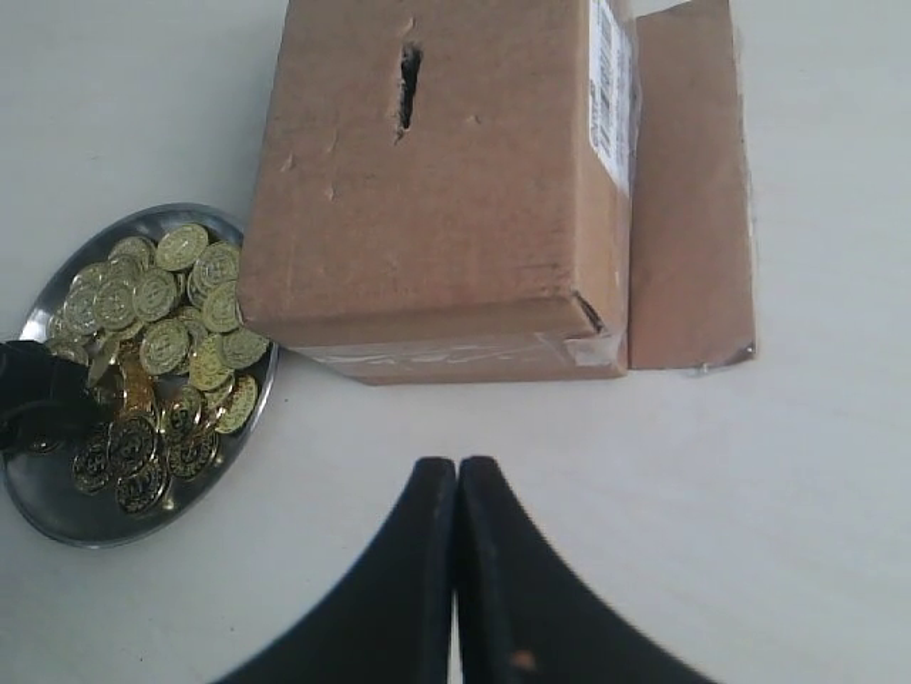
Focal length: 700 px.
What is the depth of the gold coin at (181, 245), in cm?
42.5
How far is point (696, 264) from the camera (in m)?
0.319
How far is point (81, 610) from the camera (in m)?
0.384
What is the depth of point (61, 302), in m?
0.461
